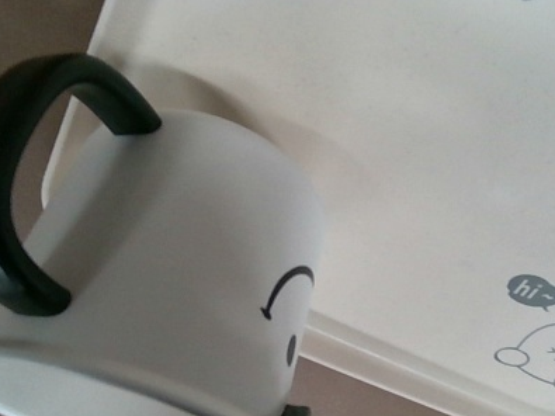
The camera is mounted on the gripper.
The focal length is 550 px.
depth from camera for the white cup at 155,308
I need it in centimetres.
11.9 centimetres

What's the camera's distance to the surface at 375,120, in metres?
0.193 metres

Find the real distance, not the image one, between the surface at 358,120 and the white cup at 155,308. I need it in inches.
4.2 inches

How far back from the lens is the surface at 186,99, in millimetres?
192 millimetres

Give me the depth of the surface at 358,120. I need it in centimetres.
19.3 centimetres

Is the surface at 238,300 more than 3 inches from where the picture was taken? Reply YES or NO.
YES

